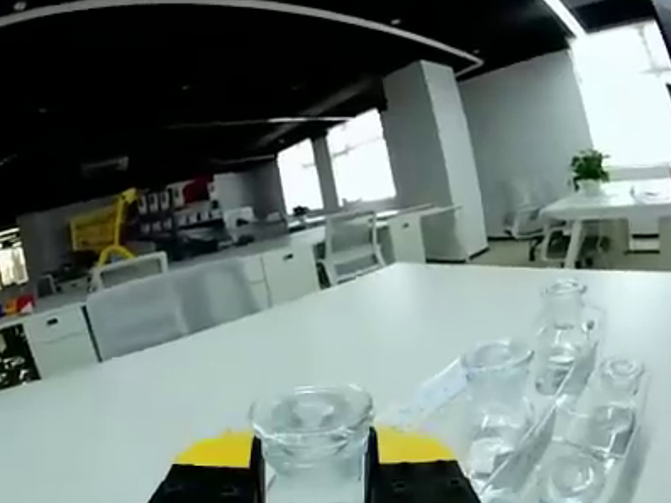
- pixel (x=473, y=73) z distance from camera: 14.8 feet
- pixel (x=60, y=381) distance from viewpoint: 1.8 feet
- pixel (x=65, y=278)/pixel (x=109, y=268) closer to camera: pixel (x=109, y=268)
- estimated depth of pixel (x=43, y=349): 4.8 feet
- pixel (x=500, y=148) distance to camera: 14.7 feet
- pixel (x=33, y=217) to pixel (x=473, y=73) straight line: 21.5 feet
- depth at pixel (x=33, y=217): 11.7 feet
